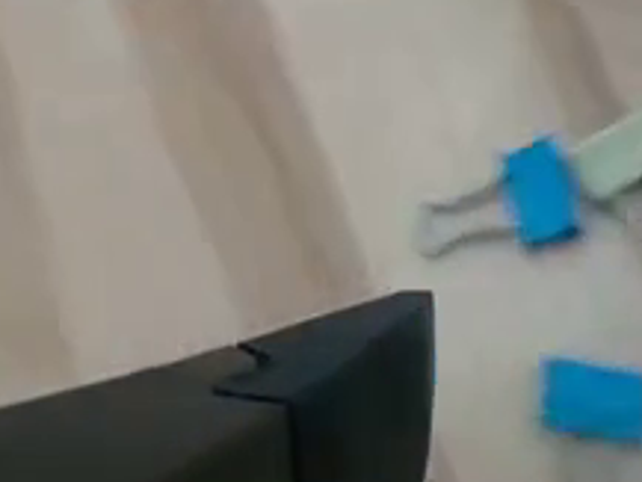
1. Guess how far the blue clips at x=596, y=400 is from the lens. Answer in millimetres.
132 millimetres, roughly.
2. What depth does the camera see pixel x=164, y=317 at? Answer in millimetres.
I'd say 154 millimetres.
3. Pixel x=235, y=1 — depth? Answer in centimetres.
17.1 centimetres or so.
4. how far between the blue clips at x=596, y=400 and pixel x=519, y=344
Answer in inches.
Roughly 0.5 inches.
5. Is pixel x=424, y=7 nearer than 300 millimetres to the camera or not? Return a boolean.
True
